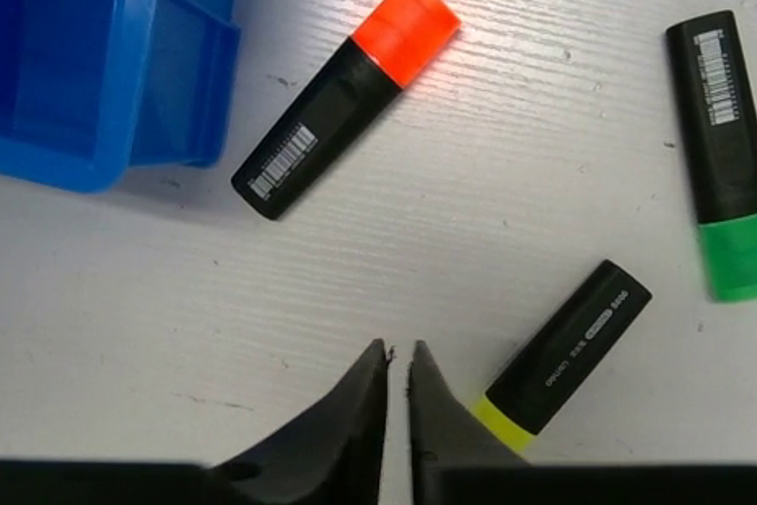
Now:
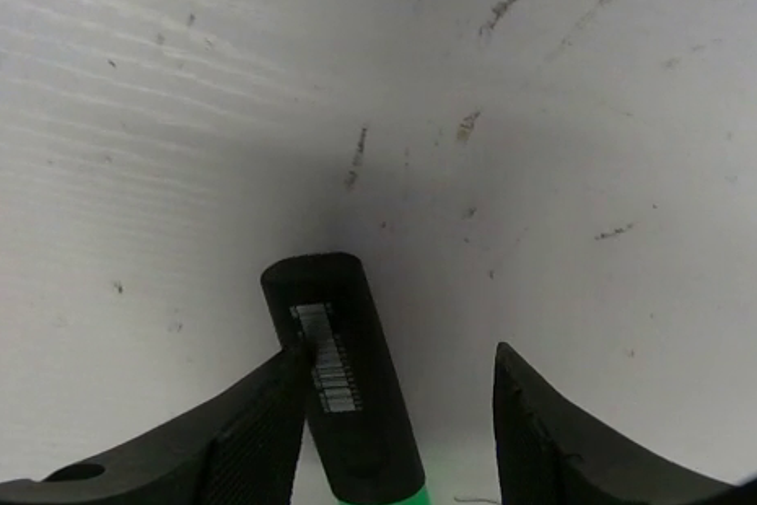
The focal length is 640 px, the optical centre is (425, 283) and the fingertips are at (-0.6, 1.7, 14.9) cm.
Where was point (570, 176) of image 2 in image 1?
out of view
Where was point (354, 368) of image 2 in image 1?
[735, 82]
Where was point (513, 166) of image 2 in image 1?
out of view
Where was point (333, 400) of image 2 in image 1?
[719, 112]
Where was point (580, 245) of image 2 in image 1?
out of view
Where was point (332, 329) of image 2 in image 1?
[722, 50]
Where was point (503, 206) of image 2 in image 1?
out of view
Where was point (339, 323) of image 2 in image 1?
[727, 45]
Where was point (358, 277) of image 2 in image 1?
[734, 22]
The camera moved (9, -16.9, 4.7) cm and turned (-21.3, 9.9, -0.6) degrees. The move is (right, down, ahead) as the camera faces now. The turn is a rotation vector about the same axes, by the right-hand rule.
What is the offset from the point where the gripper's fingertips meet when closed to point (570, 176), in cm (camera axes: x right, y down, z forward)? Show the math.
Same point in image 1: out of view, so can't triangulate
Depth by eye ~ 14.6 cm
Right of the camera = (x - centre x) * depth / focal length = (570 - 425) * 14.6 / 640 = 3.3 cm
Down from the camera = (y - centre y) * depth / focal length = (176 - 283) * 14.6 / 640 = -2.4 cm
From the fingertips = (right, down, depth) - fingertips = (3.3, -2.4, 14.6) - (-0.6, 1.7, 14.9) = (3.9, -4.1, -0.3) cm
Would the fingertips close on that exact spot? no
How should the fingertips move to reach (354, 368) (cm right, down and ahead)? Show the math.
Same point in image 1: (735, 82)
Lens distortion: small
Without the rotation = (735, 82) rotated by (21.3, -9.9, 0.6) degrees = (659, -198)
Shift in y = -198 - 368 = -566 px
Pixels from centre = -198 - 283 = -481 px
Depth = (focal length * move down - pixels from centre * move ahead) / shift = (640 * (-16.9) - (-481) * 4.7) / (-566) = (-10816 - (-2260.7)) / (-566) = -8555.3 / (-566) = 15.1 cm
Right of the camera = (x - centre x) * depth / focal length = (354 - 425) * 15.1 / 640 = -1.7 cm
Down from the camera = (y - centre y) * depth / focal length = (368 - 283) * 15.1 / 640 = 2.0 cm
From the fingertips = (right, down, depth) - fingertips = (-1.7, 2.0, 15.1) - (-0.6, 1.7, 14.9) = (-1.1, 0.3, 0.2) cm
Would the fingertips close on that exact spot? yes
